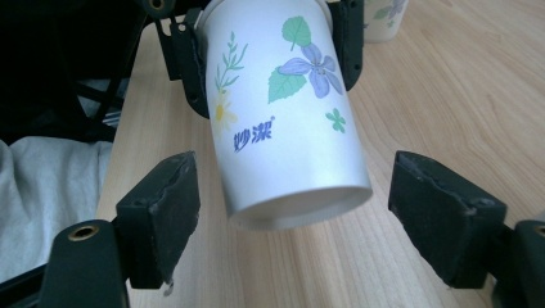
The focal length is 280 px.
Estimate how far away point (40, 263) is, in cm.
20.2
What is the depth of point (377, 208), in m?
0.199
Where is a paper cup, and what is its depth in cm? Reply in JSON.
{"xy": [288, 146], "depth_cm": 8.9}
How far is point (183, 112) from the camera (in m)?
0.289
